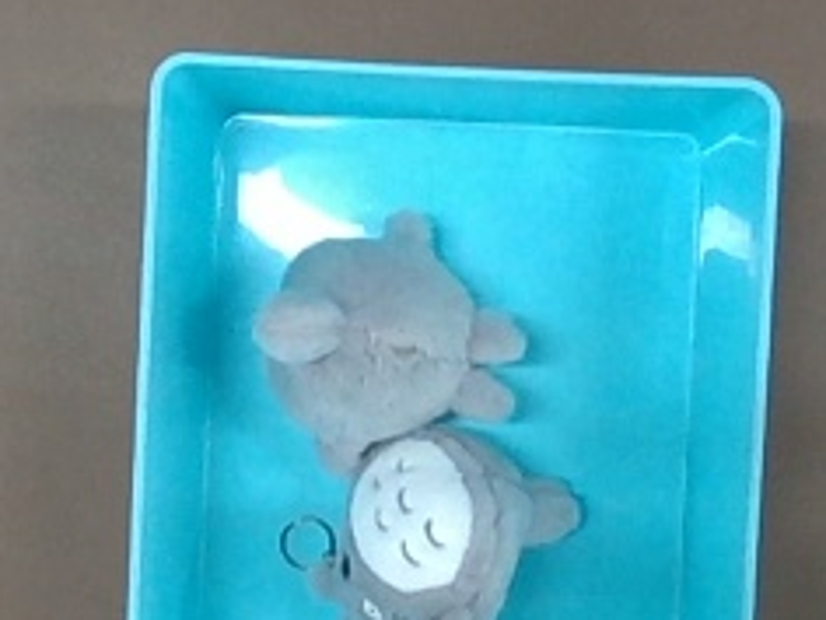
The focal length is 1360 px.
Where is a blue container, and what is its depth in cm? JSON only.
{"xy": [603, 208], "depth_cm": 62.2}
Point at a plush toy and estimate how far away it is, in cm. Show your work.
Position in the image: (369, 338)
Endpoints: (271, 383), (474, 307)
Apparent size = sqrt((474 - 271)**2 + (383 - 307)**2) = 217 px
Physical size ~ 9.1 cm
Distance = focal length * physical size / apparent size = 1360 * 9.1 / 217 = 57.0 cm
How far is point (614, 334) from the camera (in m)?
0.623
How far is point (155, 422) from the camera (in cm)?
53.9
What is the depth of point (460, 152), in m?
0.621
